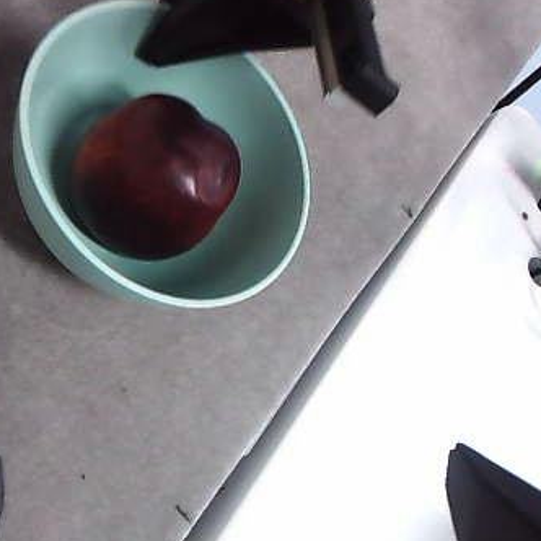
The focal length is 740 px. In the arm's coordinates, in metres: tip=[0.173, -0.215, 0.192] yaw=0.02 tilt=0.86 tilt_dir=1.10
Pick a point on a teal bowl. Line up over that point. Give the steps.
Teal bowl: at (87, 70)
Where the gripper would land: (1, 533)
Gap right in the image ≈ 0.008 m
Gap up in the image ≈ 0.180 m
Image right, in the arm's axes = (cos(yaw), sin(yaw)) = (cos(0.02), sin(0.02)) = (1.000, 0.020)
Image up, in the arm's axes = (-sin(yaw), cos(yaw)) = (-0.020, 1.000)
Move = gap right × image right + gap up × image up = 0.008 × (1.000, 0.020) + 0.180 × (-0.020, 1.000) = (0.004, 0.180) m
Target = tip + move = (0.173, -0.215) + (0.004, 0.180) = (0.177, -0.035) m
Length of the move = √(0.004² + 0.180²) = 0.180 m
Already lined up (within 0.02 m)? 0.180 ≥ 0.02, so no
